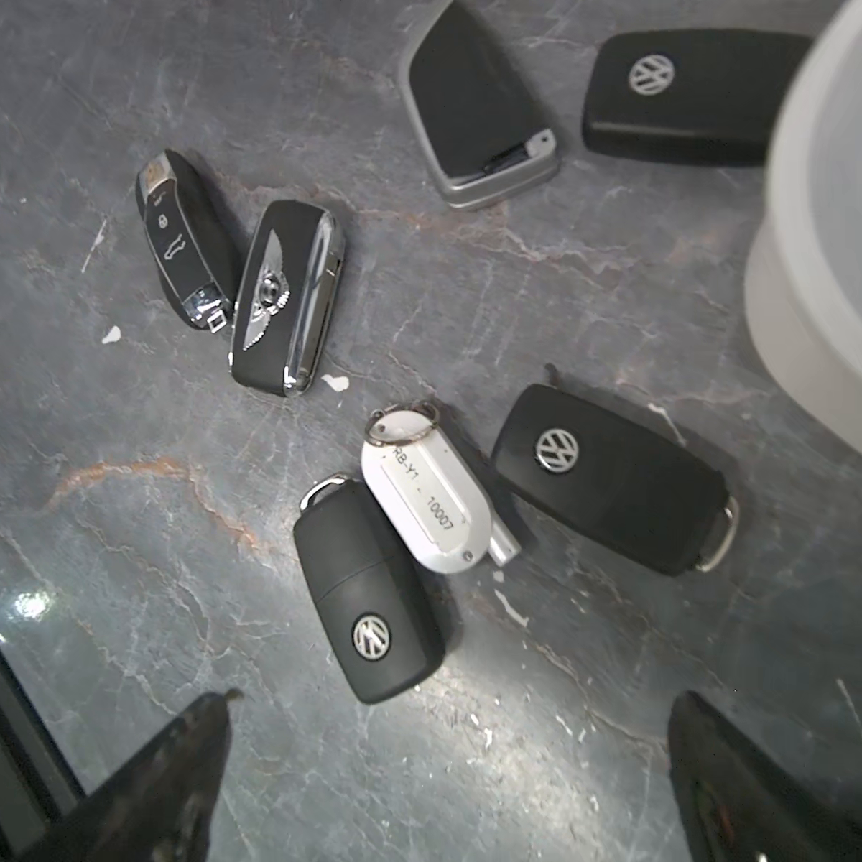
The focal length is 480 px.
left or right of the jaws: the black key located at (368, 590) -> Left
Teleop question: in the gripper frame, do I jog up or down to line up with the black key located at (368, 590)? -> Down
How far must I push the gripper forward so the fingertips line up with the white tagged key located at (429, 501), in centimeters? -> Roughly 6.6 cm
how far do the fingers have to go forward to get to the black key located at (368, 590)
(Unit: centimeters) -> Roughly 5.3 cm
